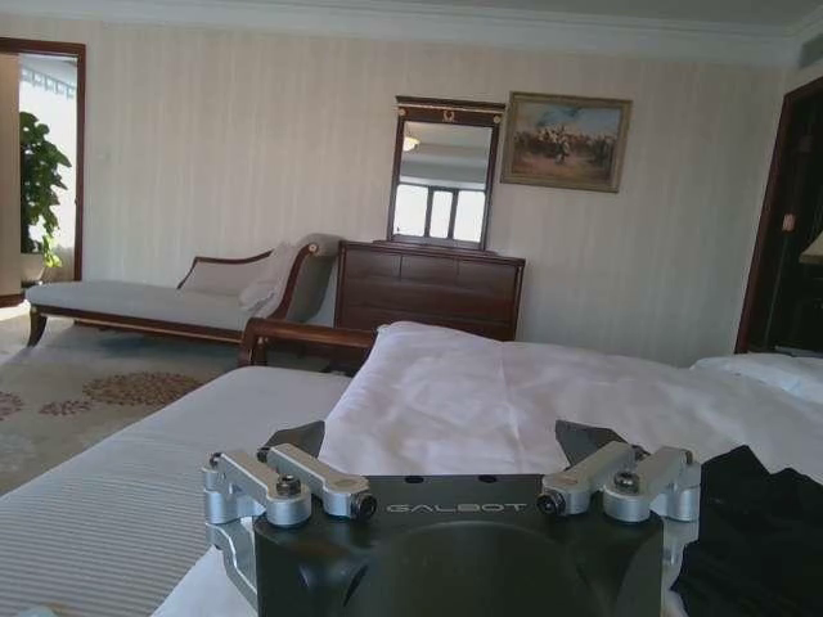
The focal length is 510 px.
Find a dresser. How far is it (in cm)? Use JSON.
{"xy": [390, 282], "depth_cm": 309.9}
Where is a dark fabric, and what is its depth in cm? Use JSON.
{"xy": [752, 564], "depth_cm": 42.0}
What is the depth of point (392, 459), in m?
0.64
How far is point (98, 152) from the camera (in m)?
3.64
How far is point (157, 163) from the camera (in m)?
3.61
